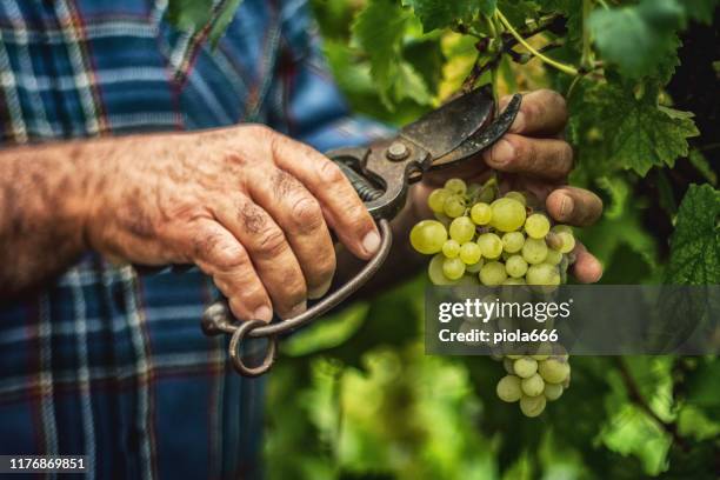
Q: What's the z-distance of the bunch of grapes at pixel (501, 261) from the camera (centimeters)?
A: about 69.2 cm
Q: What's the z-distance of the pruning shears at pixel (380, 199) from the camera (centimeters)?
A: about 69.6 cm
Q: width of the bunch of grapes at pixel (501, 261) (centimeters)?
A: about 8.1 cm
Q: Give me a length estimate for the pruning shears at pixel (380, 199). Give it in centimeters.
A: about 20.7 cm
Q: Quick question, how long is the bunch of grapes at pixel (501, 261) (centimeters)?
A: about 13.0 cm
